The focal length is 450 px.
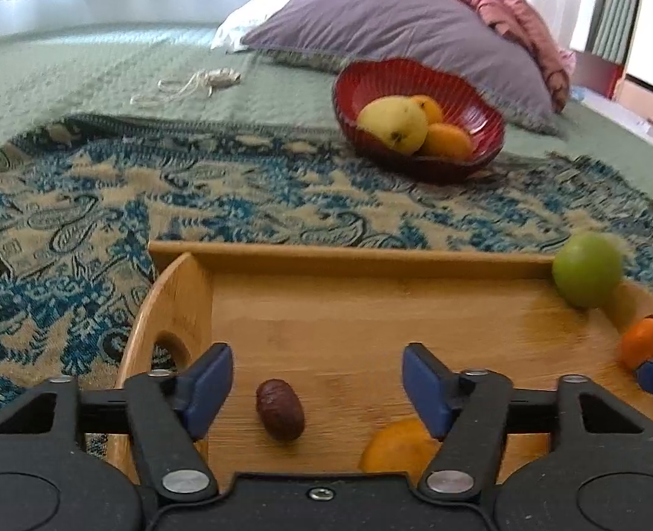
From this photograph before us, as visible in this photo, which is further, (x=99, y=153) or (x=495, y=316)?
(x=99, y=153)

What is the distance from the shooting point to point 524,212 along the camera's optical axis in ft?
1.435

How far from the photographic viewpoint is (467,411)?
83 millimetres

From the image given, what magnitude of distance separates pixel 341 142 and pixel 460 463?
0.473m

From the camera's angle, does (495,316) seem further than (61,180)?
No

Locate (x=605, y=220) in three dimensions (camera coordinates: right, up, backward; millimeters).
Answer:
(341, 51, -472)

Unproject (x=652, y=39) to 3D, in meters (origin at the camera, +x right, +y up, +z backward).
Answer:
(1.202, 0.804, -1.169)

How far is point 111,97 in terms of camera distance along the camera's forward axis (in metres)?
0.599

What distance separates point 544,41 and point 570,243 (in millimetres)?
813

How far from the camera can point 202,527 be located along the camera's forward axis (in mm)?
52

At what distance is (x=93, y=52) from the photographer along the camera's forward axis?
87.8 cm

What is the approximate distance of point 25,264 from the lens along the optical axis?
0.263 metres

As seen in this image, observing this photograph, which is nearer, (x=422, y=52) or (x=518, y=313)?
(x=518, y=313)

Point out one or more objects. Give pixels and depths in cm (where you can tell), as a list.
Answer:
- purple pillow [402, 22]: 81.1 cm
- red bowl [471, 106]: 54.4 cm
- dark brown date [281, 409]: 19.1 cm
- green apple [587, 269]: 28.8 cm
- cord [197, 82]
- wooden tray [359, 254]: 29.7 cm

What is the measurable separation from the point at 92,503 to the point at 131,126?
496mm

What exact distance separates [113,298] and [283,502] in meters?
0.228

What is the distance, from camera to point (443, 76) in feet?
1.849

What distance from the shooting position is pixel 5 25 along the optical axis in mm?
1148
